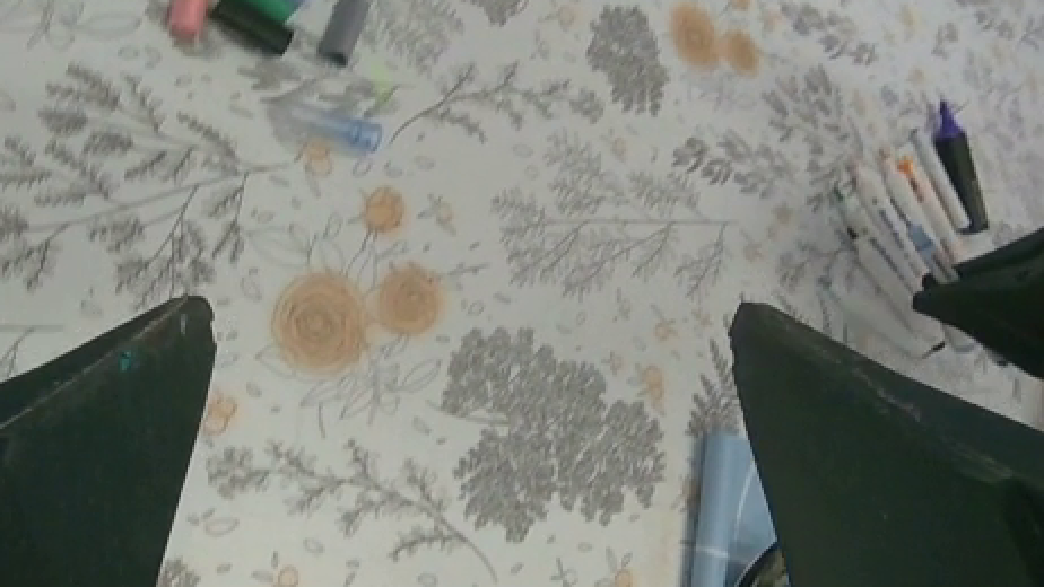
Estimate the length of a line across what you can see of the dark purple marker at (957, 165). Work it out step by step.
Actual size ≈ 9.7 cm
Opposite edges: (940, 102), (975, 231)
Size in pixels = √((975 - 940)² + (231 - 102)²) = 134 px
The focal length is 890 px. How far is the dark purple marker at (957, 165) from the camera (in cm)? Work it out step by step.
Distance = focal length · actual size / size in pixels = 890 · 9.7 / 134 = 64.4 cm
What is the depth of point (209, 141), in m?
0.333
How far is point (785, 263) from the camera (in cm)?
51.6
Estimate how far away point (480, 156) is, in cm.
40.5
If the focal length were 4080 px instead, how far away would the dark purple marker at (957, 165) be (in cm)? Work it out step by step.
Distance = focal length · actual size / size in pixels = 4080 · 9.7 / 134 = 295.3 cm
